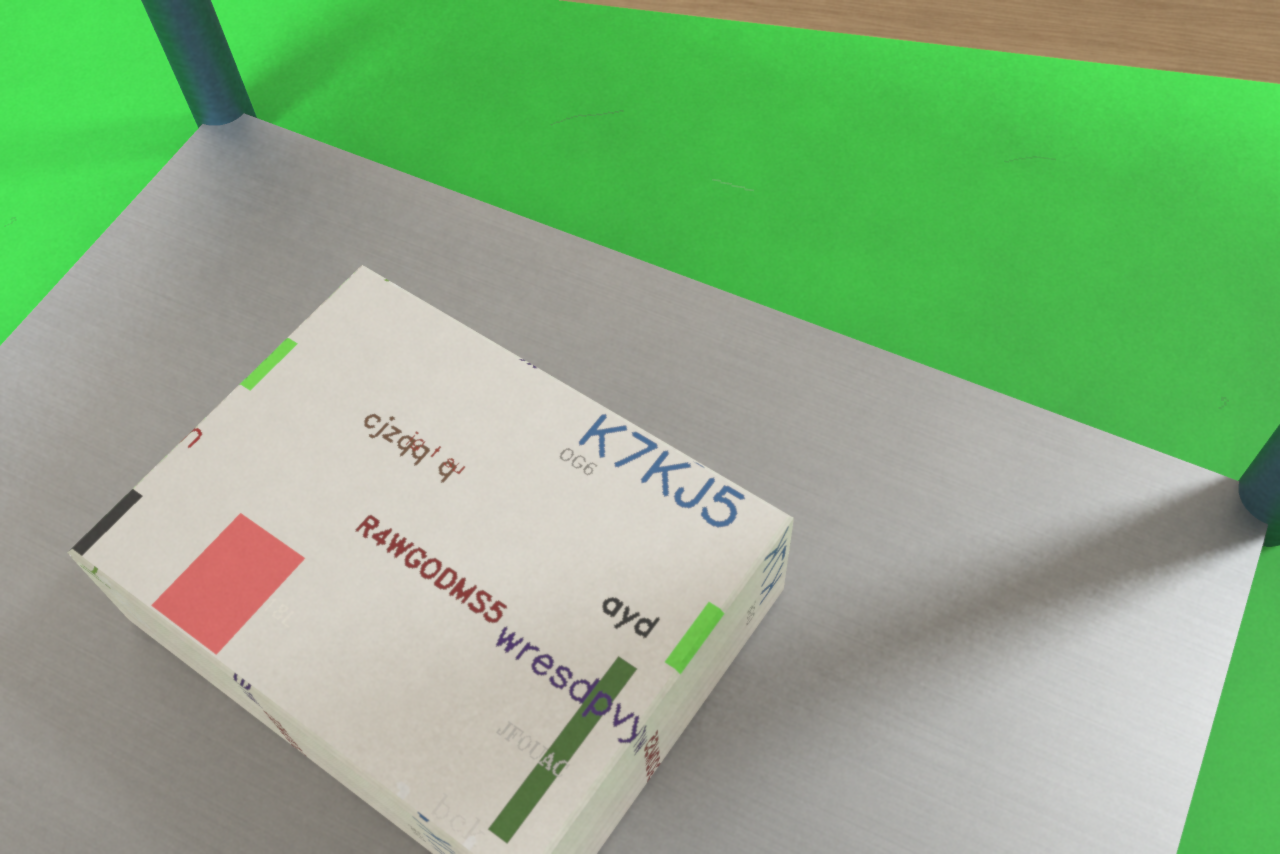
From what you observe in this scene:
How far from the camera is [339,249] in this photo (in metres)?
0.257

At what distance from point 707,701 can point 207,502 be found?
0.083m

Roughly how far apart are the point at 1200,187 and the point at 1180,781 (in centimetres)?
13.0

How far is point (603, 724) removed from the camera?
0.176m

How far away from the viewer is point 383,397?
205mm

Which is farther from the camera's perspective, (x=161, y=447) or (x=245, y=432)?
(x=161, y=447)

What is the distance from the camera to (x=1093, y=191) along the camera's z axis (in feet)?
0.877

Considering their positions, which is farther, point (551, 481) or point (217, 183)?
point (217, 183)

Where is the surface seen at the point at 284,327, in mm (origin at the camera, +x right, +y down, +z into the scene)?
(-68, -19, 247)

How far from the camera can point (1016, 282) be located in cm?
25.6

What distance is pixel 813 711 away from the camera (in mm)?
203

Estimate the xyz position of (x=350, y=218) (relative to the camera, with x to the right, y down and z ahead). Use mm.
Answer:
(-58, -42, 261)

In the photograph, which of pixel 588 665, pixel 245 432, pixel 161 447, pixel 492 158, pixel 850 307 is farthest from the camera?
pixel 492 158

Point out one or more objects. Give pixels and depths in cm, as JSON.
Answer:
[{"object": "box", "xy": [444, 575], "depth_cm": 18.8}]

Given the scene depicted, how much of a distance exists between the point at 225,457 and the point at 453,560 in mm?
41

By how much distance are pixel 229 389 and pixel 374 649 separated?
7.9 cm

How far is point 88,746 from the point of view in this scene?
0.671 ft

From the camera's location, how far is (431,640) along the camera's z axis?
183 millimetres
